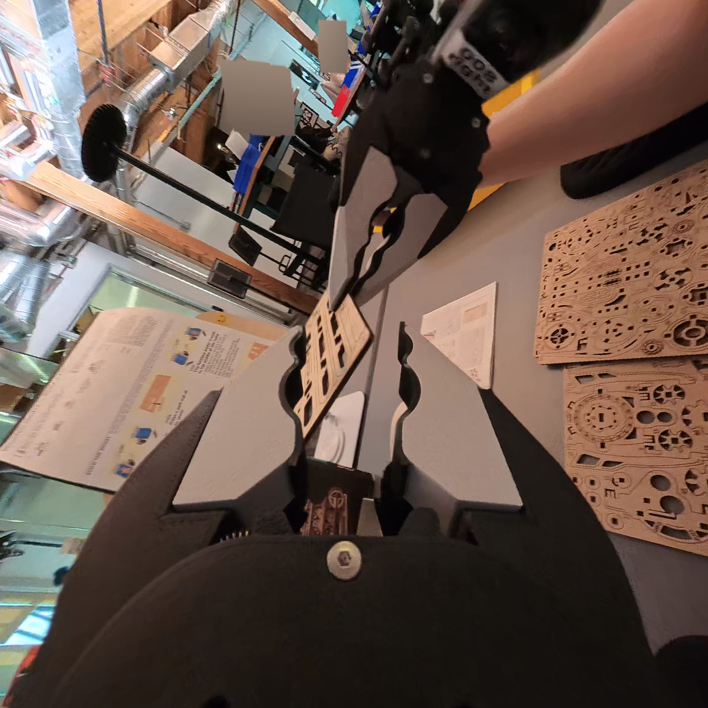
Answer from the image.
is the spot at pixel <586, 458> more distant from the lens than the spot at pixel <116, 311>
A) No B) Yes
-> A)
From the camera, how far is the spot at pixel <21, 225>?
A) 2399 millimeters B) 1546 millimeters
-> A)
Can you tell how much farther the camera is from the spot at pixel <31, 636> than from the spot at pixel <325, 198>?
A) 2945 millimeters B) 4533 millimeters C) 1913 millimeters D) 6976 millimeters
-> A)
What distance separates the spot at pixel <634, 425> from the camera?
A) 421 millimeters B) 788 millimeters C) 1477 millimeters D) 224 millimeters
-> D)
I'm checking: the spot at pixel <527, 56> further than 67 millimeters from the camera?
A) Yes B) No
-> A)
